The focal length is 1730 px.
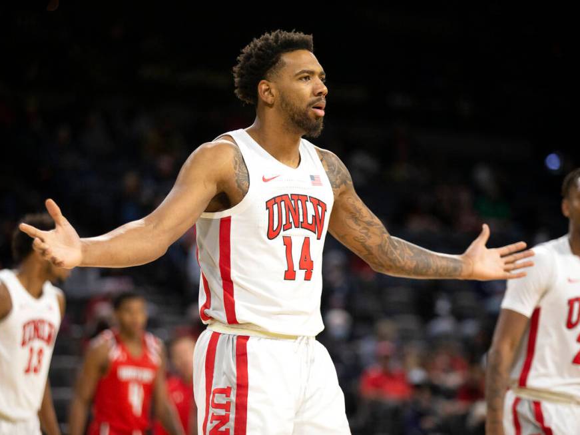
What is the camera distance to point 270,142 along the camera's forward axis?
25.9ft

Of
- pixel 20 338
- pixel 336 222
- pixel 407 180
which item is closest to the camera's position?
pixel 336 222

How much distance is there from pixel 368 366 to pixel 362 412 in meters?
2.94

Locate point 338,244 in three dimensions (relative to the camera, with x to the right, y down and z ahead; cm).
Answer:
(78, 43, 2792)

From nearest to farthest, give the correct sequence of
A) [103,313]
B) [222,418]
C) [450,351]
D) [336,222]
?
[222,418] < [336,222] < [103,313] < [450,351]

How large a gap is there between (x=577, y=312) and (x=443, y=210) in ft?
72.0

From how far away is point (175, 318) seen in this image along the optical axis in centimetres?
2356

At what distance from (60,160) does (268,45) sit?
57.4 ft

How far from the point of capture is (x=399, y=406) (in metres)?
20.1

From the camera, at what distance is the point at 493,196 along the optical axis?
34252 millimetres

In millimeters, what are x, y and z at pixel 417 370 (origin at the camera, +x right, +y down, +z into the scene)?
(1622, 1954, 22079)

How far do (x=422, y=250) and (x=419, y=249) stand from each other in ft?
0.33

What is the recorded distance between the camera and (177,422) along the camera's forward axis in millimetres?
14351

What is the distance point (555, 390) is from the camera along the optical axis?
9.79m

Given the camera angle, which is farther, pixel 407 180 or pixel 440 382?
pixel 407 180

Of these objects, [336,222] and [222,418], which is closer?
[222,418]

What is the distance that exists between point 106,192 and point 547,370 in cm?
1607

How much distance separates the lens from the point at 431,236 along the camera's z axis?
29.6 metres

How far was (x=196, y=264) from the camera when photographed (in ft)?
78.2

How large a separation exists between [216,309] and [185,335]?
40.7 ft

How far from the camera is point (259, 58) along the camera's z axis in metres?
8.06

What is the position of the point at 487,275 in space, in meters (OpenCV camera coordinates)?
(0.97, 0.29, 8.52)

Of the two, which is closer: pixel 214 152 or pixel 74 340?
pixel 214 152
